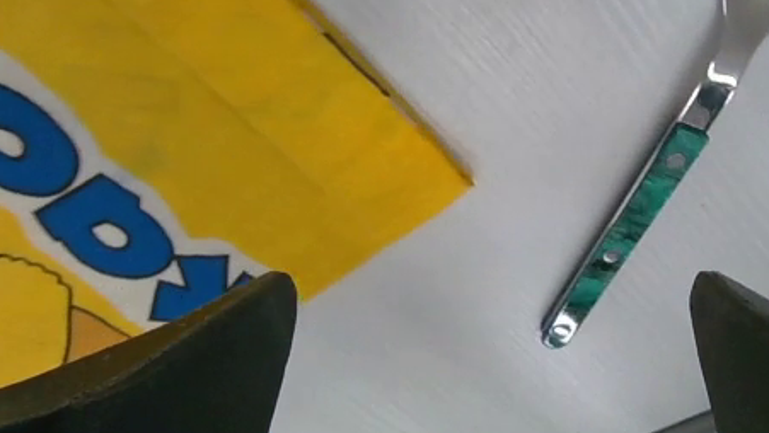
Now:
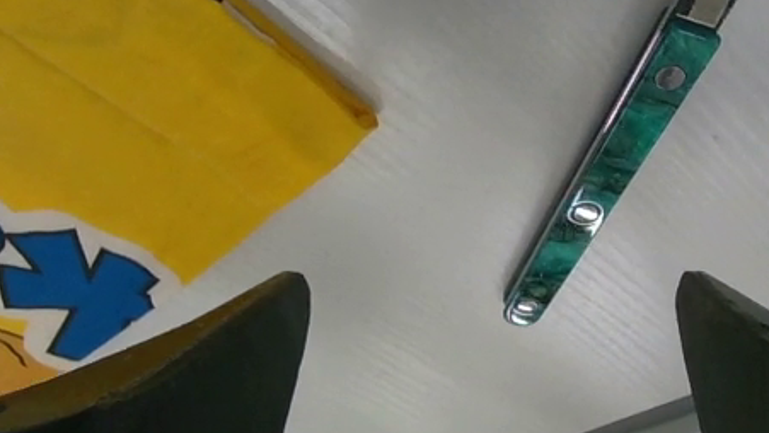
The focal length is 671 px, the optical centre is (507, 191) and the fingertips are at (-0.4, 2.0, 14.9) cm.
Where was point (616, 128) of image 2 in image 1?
[637, 194]
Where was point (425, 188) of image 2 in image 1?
[496, 235]
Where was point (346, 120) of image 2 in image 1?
[454, 179]
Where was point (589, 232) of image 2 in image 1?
[612, 270]
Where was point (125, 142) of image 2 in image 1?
[291, 189]
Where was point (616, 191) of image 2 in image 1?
[634, 240]
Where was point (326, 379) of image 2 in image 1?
[383, 395]
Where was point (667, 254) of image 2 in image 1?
[664, 296]
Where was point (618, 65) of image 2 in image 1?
[639, 153]
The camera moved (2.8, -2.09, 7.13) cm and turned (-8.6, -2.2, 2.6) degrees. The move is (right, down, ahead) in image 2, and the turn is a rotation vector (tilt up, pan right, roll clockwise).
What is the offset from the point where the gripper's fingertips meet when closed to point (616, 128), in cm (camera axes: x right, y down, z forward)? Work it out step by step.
In image 1: (637, 194)
Lens distortion: small
With the camera's turn undone = (637, 194) rotated by (8.6, 2.2, -2.6) degrees = (663, 86)
Disparity in x = 663 - 616 = 47 px
Pixels from centre = 663 - 507 = 156 px
Depth = (focal length × move right - pixels from centre × move ahead) / disparity = (671 × 2.8 - 156 × 7.13) / 47 = (1878.8 - 1112.28) / 47 = 766.52 / 47 = 16.3 cm
Right of the camera = (x - centre x) × depth / focal length = (616 - 507) × 16.3 / 671 = 2.6 cm
Down from the camera = (y - centre y) × depth / focal length = (128 - 191) × 16.3 / 671 = -1.5 cm
Offset = (right, down, depth) - fingertips = (2.6, -1.5, 16.3) - (-0.4, 2.0, 14.9) = (3.0, -3.5, 1.4) cm
If I closed now, would that point be between the fingertips? no
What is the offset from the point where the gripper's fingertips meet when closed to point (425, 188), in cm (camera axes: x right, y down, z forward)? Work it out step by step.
In image 1: (496, 235)
Lens distortion: small
With the camera's turn undone = (496, 235) rotated by (8.6, 2.2, -2.6) degrees = (522, 134)
Disparity in x = 522 - 425 = 97 px
Pixels from centre = 522 - 507 = 15 px
Depth = (focal length × move right - pixels from centre × move ahead) / disparity = (671 × 2.8 - 15 × 7.13) / 97 = (1878.8 - 106.95) / 97 = 1771.85 / 97 = 18.3 cm
Right of the camera = (x - centre x) × depth / focal length = (425 - 507) × 18.3 / 671 = -2.2 cm
Down from the camera = (y - centre y) × depth / focal length = (188 - 191) × 18.3 / 671 = -0.1 cm
Offset = (right, down, depth) - fingertips = (-2.2, -0.1, 18.3) - (-0.4, 2.0, 14.9) = (-1.8, -2.1, 3.4) cm
If I closed now, would that point be between the fingertips? no
